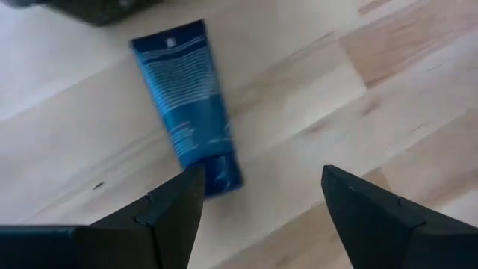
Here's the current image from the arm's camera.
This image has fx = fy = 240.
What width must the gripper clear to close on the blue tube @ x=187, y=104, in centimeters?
3.4 cm
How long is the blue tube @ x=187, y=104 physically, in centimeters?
9.6 cm
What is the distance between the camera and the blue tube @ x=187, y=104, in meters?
0.130 m
